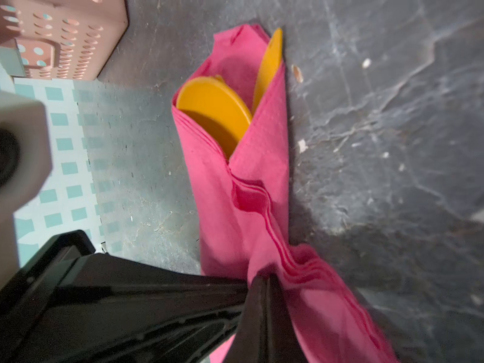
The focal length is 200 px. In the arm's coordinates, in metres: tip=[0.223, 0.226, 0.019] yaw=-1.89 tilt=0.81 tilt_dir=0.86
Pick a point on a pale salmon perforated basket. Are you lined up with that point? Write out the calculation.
Pale salmon perforated basket: pixel (64, 34)
Going straight down, the gripper lands at: (277, 279)
Gap right in the picture ≈ -0.202 m
Gap up in the picture ≈ 0.146 m
Picture right, in the arm's axes = (cos(yaw), sin(yaw)) = (cos(-1.89), sin(-1.89)) = (-0.314, -0.949)
Picture up, in the arm's axes = (-sin(yaw), cos(yaw)) = (0.949, -0.314)
Move = gap right × picture right + gap up × picture up = -0.202 × (-0.314, -0.949) + 0.146 × (0.949, -0.314) = (0.202, 0.146) m
Goal = tip + move = (0.223, 0.226) + (0.202, 0.146) = (0.425, 0.372) m
Length of the move = √(0.202² + 0.146²) = 0.249 m
Lined up (within 0.02 m)? 0.249 ≥ 0.02, so no
